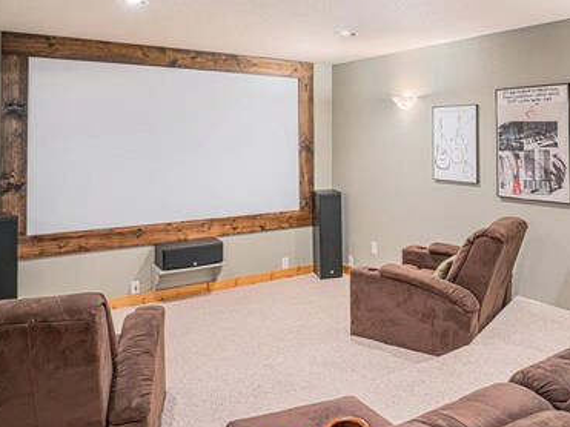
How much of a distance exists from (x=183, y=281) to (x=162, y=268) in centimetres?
43

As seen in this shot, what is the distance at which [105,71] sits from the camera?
5088mm

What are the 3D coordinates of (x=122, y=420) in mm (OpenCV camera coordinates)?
(-648, 838, 2308)

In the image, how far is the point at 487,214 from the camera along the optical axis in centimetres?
462

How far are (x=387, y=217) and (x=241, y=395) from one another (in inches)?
121

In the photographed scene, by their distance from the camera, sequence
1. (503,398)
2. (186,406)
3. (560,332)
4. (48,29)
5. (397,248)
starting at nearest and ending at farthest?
(503,398) < (186,406) < (560,332) < (48,29) < (397,248)

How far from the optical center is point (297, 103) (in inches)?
240

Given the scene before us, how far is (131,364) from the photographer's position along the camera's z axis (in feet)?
8.25

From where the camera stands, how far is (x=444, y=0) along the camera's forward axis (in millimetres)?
3375

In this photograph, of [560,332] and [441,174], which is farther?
[441,174]

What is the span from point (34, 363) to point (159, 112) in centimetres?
364

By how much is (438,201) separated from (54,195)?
361 centimetres

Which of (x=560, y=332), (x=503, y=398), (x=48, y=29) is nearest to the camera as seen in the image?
(x=503, y=398)

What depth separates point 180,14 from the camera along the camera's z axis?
3958 millimetres

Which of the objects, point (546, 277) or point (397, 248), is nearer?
point (546, 277)

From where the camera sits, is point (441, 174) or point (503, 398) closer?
point (503, 398)

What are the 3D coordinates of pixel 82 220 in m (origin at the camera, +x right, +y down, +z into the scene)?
(-1.84, 0.05, 5.13)

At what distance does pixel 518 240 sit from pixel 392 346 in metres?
1.20

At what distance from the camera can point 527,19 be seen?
3.80m

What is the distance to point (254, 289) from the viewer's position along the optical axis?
5717 millimetres

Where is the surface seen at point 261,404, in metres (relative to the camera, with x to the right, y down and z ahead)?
(-0.11, 1.08, 3.08)

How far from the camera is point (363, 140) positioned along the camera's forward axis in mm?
5973

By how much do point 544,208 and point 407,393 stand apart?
2172 millimetres
